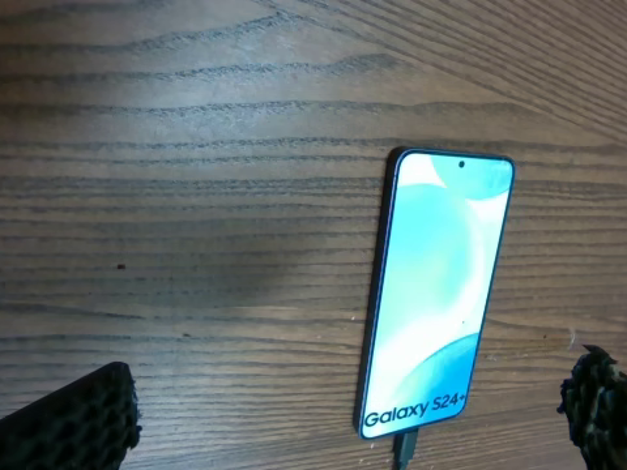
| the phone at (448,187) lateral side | Right. |
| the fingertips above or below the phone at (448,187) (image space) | Below. |
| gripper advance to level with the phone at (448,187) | 4.9 in. |
